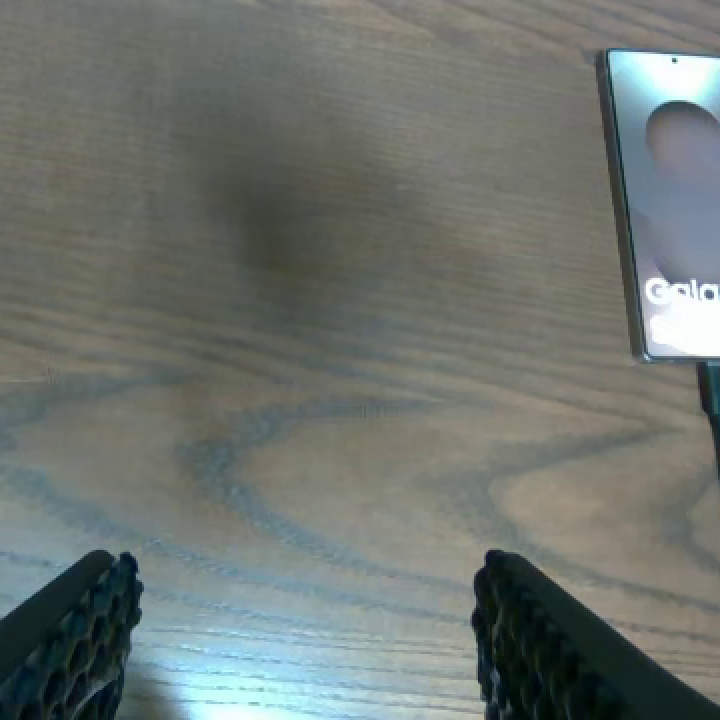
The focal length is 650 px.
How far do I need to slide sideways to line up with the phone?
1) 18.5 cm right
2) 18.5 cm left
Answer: 1
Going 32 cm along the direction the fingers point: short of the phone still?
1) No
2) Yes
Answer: 1
